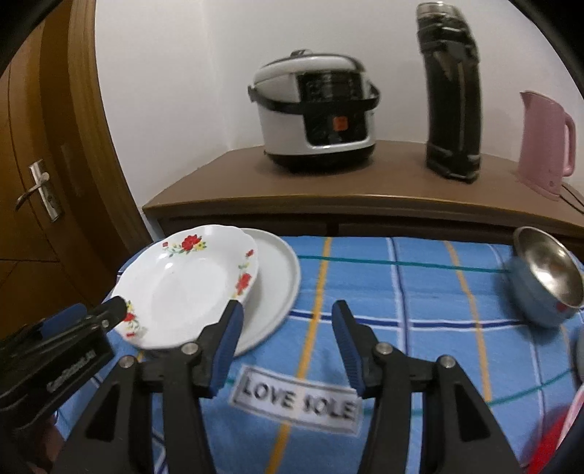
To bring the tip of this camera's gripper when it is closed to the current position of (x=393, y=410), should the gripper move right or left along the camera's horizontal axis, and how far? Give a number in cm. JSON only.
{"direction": "right", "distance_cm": 3.0}

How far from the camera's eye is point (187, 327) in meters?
0.20

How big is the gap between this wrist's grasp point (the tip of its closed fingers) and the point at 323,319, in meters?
0.07

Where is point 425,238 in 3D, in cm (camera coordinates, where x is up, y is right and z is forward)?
(1.6, 19.3, 26.6)

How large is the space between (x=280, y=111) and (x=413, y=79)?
1.505ft

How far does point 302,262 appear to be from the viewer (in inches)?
9.92

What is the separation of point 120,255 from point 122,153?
0.697 ft

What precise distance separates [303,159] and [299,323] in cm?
24.9

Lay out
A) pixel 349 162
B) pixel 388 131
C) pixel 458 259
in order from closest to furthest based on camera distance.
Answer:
1. pixel 458 259
2. pixel 349 162
3. pixel 388 131

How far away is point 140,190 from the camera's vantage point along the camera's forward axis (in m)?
0.38

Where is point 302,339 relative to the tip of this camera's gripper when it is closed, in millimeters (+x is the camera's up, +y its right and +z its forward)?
(-38, 13, 46)

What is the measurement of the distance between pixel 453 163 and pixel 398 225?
0.16 metres

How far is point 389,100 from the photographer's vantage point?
0.47m

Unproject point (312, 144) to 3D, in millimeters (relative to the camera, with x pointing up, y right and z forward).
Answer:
(157, 40, 307)

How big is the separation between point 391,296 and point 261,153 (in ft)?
1.62

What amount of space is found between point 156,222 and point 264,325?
37.7cm

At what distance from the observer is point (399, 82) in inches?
16.66

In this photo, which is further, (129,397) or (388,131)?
(388,131)

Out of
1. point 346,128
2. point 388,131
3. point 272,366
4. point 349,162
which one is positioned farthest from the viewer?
point 388,131

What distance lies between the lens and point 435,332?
0.15m

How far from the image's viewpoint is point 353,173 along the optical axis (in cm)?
33.3

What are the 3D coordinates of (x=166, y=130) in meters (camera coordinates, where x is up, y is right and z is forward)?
(0.278, -0.276, 0.415)

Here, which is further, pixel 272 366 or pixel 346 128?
pixel 346 128

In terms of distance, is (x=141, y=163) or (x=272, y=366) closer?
(x=272, y=366)

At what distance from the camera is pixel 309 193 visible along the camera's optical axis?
0.29m

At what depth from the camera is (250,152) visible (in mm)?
591

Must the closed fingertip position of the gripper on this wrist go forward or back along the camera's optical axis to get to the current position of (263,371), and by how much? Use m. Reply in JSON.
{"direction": "forward", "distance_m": 0.027}
